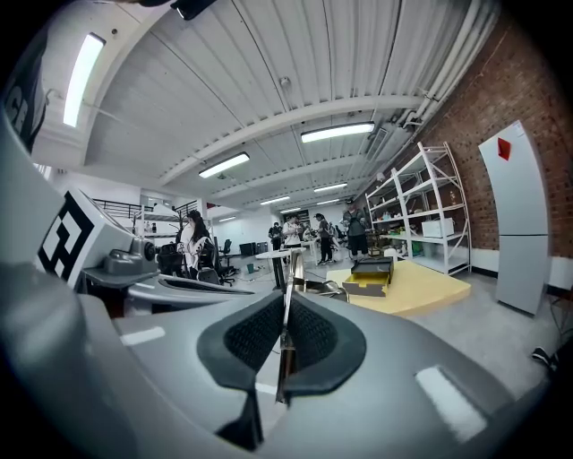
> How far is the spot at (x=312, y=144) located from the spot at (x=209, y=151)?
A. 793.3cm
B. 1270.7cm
A
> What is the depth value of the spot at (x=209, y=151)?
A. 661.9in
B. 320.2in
B
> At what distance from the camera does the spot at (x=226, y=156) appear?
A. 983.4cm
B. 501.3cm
A
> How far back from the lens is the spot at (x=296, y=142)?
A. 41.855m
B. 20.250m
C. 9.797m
C
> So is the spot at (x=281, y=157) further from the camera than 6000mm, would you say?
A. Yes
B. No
A
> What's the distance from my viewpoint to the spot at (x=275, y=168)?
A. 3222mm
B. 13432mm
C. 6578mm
B
